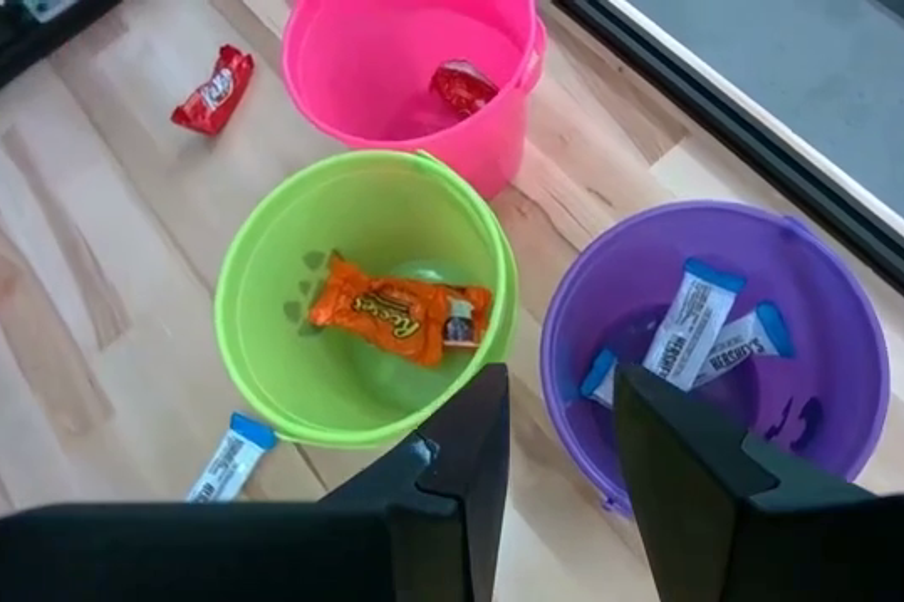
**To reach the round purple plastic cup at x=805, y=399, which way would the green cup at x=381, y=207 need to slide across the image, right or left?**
Right.

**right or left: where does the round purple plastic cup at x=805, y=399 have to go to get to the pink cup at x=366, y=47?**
Left.

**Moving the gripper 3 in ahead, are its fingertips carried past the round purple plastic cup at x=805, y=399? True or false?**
False.

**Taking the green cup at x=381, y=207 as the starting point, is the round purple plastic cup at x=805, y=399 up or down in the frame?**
Down.

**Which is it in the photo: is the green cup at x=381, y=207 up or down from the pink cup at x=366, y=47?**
Down.

